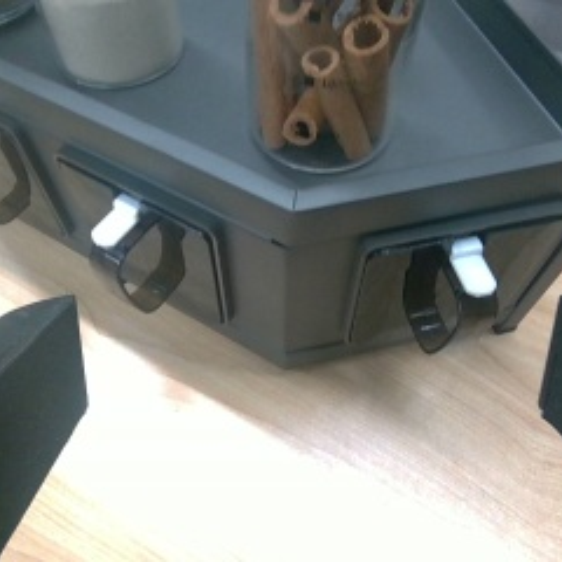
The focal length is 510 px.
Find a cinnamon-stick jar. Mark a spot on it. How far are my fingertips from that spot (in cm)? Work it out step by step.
Where the fingertips would meet: at (308, 310), depth ≈ 11.2 cm
Cinnamon-stick jar: at (326, 43), depth ≈ 14.5 cm
Ahead = object depth − fingertip depth = 14.5 − 11.2 = 3.3 cm
Right of the fingertips ≈ 0.8 cm
Down from the fingertips ≈ -7.4 cm
Distance = √(ahead² + right² + down²) = √(3.3² + 0.8² + (-7.4)²) = 8.1 cm
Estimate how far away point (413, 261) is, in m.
0.196
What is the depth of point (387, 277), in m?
0.197
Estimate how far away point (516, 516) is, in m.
0.222
